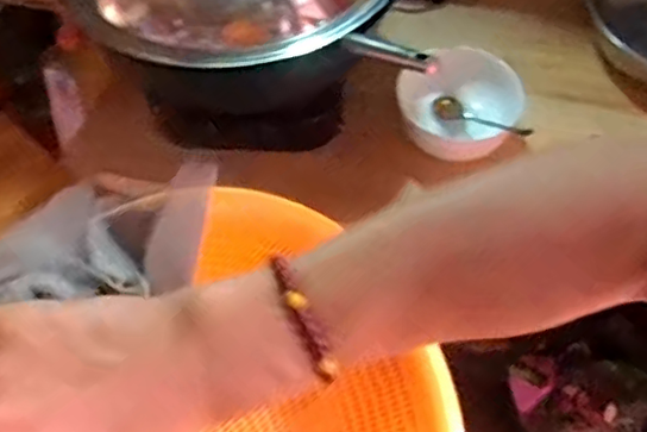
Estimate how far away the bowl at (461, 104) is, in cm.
90.6
